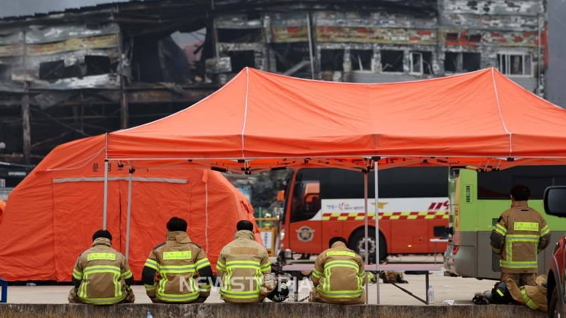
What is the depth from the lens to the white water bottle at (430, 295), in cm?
1951.6
